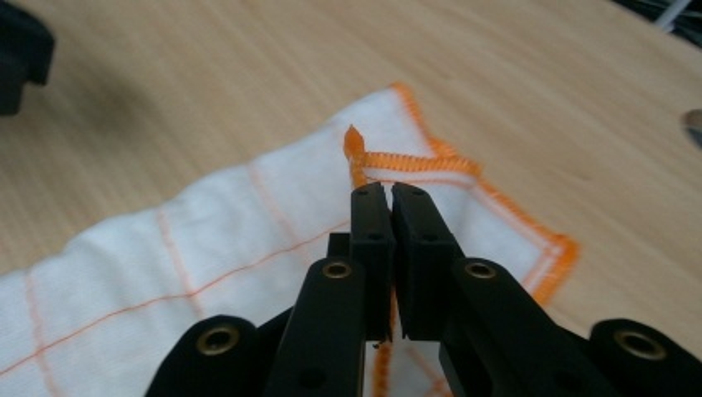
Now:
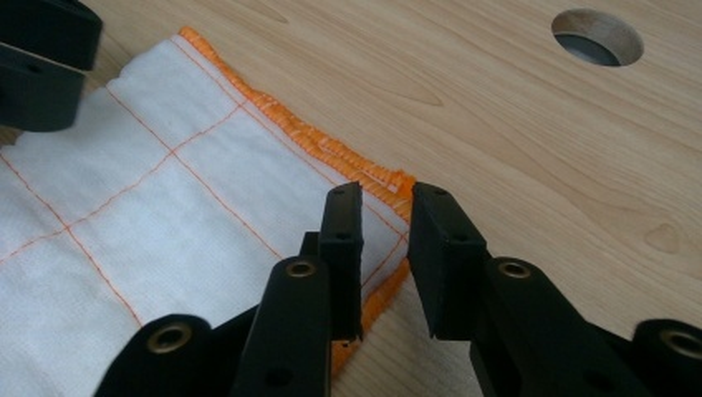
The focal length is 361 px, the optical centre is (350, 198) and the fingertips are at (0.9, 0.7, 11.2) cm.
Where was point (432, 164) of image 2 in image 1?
[584, 231]
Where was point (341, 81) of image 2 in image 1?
[502, 143]
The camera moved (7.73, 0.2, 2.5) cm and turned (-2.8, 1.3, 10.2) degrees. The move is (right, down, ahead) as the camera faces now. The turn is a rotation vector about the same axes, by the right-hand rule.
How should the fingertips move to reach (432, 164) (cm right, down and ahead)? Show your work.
Same point in image 1: (584, 231)
Lens distortion: small
Without the rotation = (584, 231) rotated by (2.8, -1.3, -10.2) degrees = (573, 172)
Parallax in x = 573 - 432 = 141 px
Pixels from centre = 573 - 350 = 223 px
Depth = (focal length * move right - pixels from centre * move ahead) / parallax = (361 * 7.73 - 223 * 2.5) / 141 = (2790.53 - 557.5) / 141 = 2233.03 / 141 = 15.8 cm
Right of the camera = (x - centre x) * depth / focal length = (432 - 350) * 15.8 / 361 = 3.6 cm
Down from the camera = (y - centre y) * depth / focal length = (164 - 198) * 15.8 / 361 = -1.5 cm
From the fingertips = (right, down, depth) - fingertips = (3.6, -1.5, 15.8) - (0.9, 0.7, 11.2) = (2.7, -2.2, 4.6) cm
Is that point where the fingertips would close? no
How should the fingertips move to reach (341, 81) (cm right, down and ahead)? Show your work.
Same point in image 1: (502, 143)
Lens distortion: small
Without the rotation = (502, 143) rotated by (2.8, -1.3, -10.2) degrees = (480, 100)
Parallax in x = 480 - 341 = 139 px
Pixels from centre = 480 - 350 = 130 px
Depth = (focal length * move right - pixels from centre * move ahead) / parallax = (361 * 7.73 - 130 * 2.5) / 139 = (2790.53 - 325) / 139 = 2465.53 / 139 = 17.7 cm
Right of the camera = (x - centre x) * depth / focal length = (341 - 350) * 17.7 / 361 = -0.4 cm
Down from the camera = (y - centre y) * depth / focal length = (81 - 198) * 17.7 / 361 = -5.7 cm
From the fingertips = (right, down, depth) - fingertips = (-0.4, -5.7, 17.7) - (0.9, 0.7, 11.2) = (-1.3, -6.4, 6.5) cm
Is that point where the fingertips would close? no
